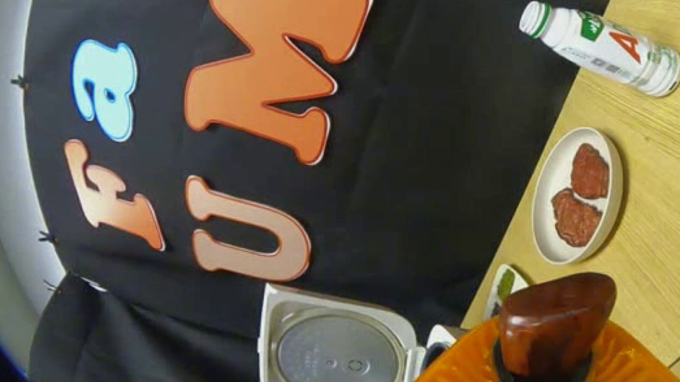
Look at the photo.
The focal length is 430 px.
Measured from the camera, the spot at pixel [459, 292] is 0.995 metres away.
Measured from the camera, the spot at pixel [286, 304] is 0.557 metres away.
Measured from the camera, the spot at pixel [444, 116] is 0.736 metres away.
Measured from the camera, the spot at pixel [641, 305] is 0.335 metres away.
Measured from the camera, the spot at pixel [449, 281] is 0.973 metres away.
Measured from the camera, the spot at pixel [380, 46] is 0.686 metres away.
